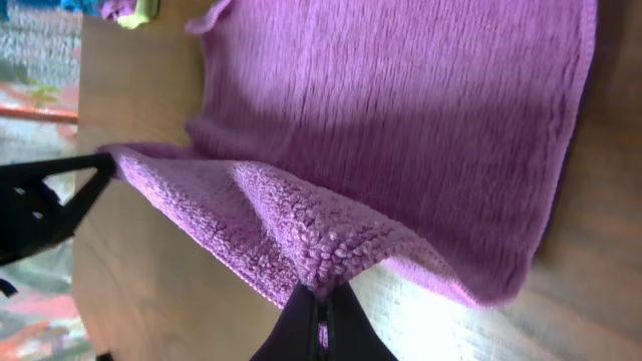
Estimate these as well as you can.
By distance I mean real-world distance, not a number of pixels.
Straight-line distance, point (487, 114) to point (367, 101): 66 millimetres.
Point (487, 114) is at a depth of 146 millimetres.
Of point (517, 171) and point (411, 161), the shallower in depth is point (517, 171).
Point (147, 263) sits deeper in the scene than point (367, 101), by 260 millimetres.
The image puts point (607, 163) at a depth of 120 millimetres.
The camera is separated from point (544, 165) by 131 millimetres.
